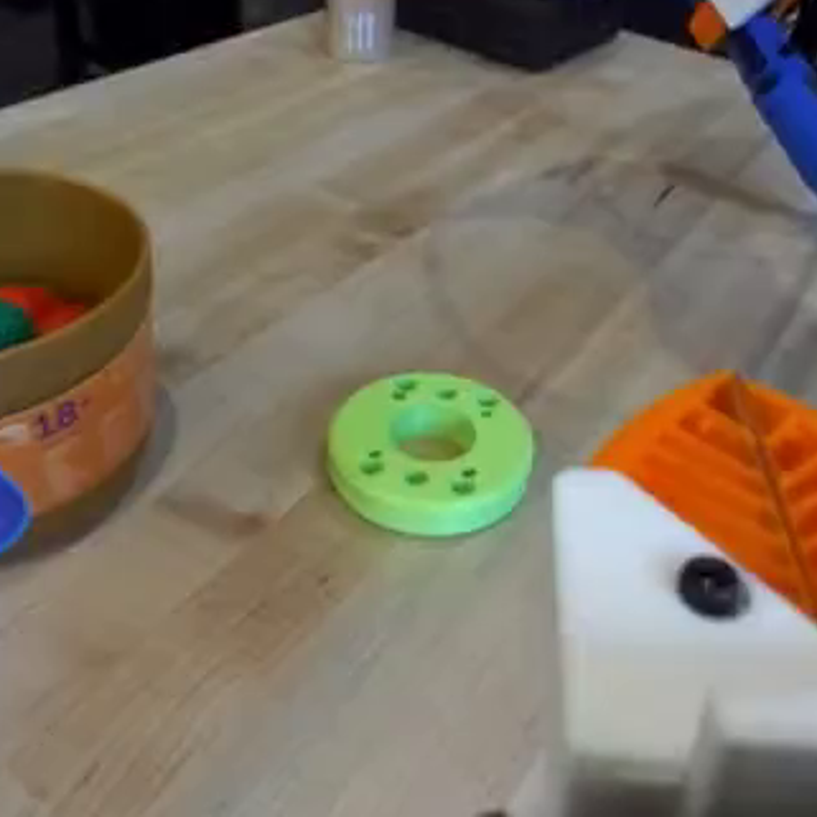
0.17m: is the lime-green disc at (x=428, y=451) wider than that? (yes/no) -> no
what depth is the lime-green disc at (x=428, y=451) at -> About 407mm.
